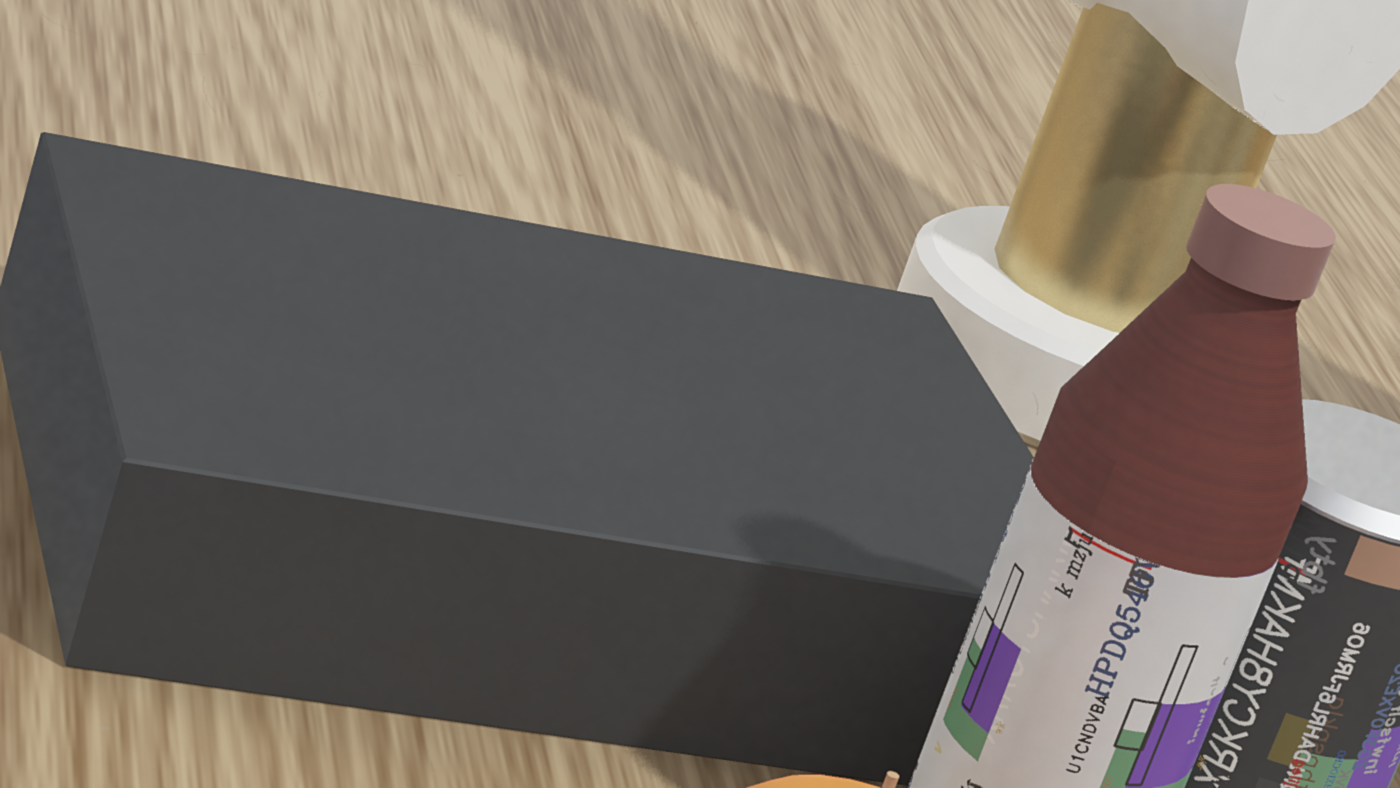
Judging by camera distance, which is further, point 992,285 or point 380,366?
point 992,285

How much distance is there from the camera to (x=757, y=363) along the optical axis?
1.099m

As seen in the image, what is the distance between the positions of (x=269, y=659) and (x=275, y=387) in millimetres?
67

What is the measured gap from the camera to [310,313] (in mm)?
1041

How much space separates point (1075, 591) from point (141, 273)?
9.96 inches

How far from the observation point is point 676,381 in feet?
3.518

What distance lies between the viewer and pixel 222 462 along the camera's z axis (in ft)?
3.128

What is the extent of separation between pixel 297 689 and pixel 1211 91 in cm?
38.0

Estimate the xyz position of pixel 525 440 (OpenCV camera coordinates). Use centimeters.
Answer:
(-4.2, 1.1, 101.3)

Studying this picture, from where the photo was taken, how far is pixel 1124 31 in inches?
48.39

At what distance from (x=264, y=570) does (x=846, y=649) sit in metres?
0.145

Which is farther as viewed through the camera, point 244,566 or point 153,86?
point 153,86

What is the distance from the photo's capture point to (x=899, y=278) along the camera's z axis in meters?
1.340

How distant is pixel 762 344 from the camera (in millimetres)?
1111

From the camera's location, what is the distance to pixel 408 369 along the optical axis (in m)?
1.029

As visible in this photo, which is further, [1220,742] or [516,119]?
[516,119]

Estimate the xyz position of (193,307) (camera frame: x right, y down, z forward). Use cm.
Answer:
(-12.3, -2.1, 102.3)
